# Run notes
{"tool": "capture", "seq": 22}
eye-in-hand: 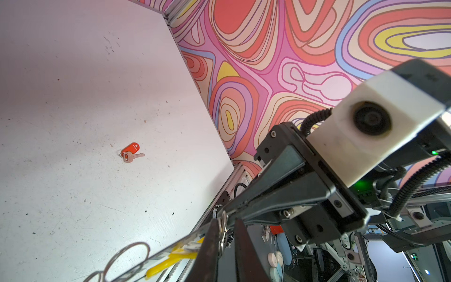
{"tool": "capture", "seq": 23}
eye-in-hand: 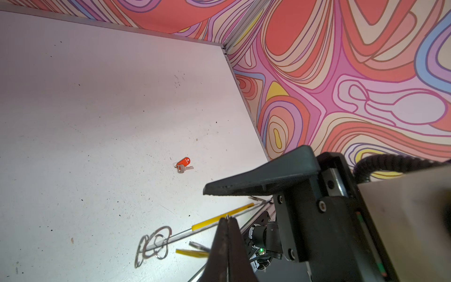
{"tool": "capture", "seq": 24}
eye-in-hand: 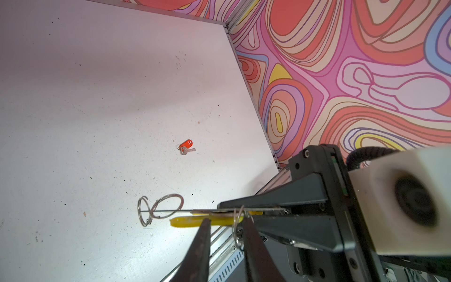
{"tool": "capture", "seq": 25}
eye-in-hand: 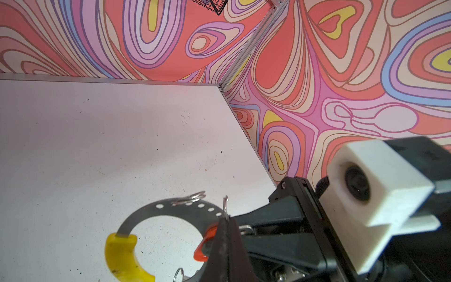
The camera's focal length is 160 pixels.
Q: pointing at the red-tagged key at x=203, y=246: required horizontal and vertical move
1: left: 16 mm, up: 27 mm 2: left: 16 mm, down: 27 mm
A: 2
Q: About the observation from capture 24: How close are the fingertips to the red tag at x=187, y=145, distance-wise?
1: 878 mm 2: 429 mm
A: 2
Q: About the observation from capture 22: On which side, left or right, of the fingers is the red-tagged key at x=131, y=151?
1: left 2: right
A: 1
